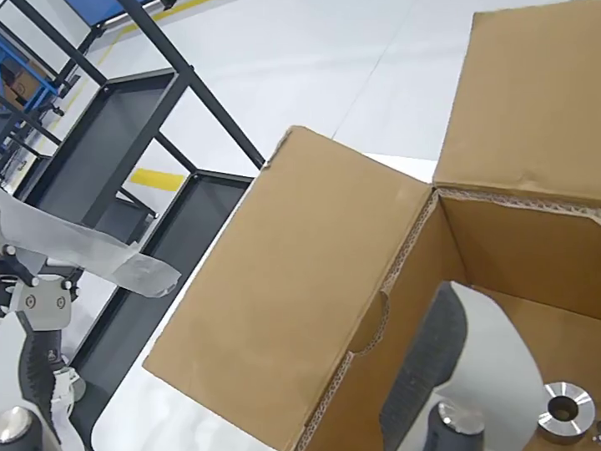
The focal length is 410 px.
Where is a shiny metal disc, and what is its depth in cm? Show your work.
Location: (569, 413)
Edge pixels: (562, 442), (573, 384)
Span in the image = √((573 − 562)² + (442 − 384)²) = 59 px
Real span ≈ 4.3 cm
Depth = focal length × real span ÷ span in the image = 410 × 4.3 ÷ 59 = 29.9 cm
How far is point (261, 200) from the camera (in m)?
0.327
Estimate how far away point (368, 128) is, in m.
1.416
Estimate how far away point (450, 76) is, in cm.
130.5
